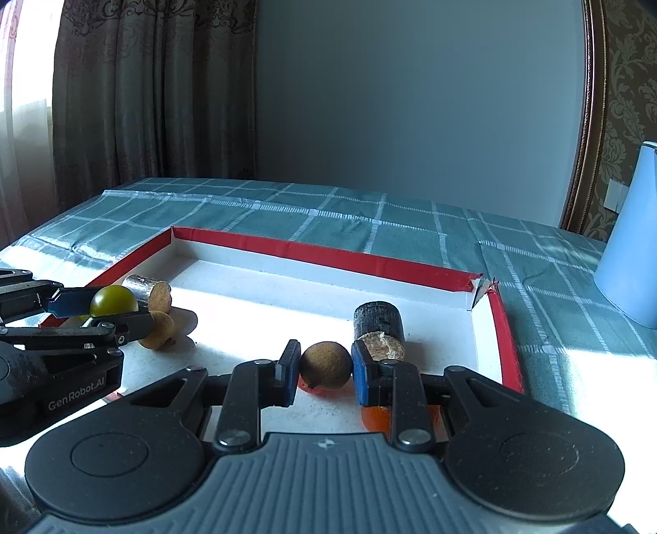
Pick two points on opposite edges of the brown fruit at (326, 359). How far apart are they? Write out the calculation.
True size ≈ 2.1 cm
Edges: (326, 341), (326, 388)
Apparent size = 388 − 341 = 47 px
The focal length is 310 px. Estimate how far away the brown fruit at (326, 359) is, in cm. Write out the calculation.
Depth = focal length × true size / apparent size = 310 × 2.1 / 47 = 13.9 cm
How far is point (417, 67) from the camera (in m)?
0.81
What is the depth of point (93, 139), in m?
0.68
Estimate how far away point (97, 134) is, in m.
0.68
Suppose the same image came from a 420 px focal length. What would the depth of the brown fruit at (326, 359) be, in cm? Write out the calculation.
Depth = focal length × true size / apparent size = 420 × 2.1 / 47 = 18.8 cm
